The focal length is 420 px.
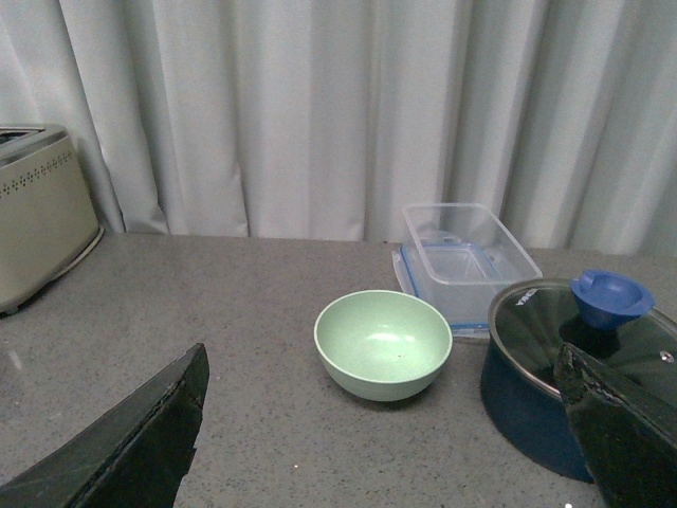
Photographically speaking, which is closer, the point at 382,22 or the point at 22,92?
the point at 382,22

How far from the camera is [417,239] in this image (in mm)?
535

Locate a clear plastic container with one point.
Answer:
[465, 257]

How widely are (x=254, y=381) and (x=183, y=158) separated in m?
0.37

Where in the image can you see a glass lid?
(550, 364)

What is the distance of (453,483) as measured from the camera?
0.34 meters

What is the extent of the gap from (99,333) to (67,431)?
0.467 ft

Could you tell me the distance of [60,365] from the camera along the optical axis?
1.505 feet

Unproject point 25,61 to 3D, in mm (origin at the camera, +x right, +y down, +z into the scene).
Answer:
(-429, -271, 573)

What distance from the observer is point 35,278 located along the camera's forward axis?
55.2cm

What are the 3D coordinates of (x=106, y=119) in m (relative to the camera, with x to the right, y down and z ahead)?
(-0.333, -0.201, 0.599)

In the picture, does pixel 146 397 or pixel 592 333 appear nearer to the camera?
pixel 146 397

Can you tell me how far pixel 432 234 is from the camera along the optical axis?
67.1 cm

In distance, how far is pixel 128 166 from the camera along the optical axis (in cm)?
64.1

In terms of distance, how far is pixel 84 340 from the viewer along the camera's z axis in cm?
49.4

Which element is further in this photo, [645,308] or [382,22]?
[382,22]

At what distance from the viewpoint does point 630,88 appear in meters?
0.58

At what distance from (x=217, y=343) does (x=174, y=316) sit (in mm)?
84

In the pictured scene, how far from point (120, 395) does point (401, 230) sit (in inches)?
18.15
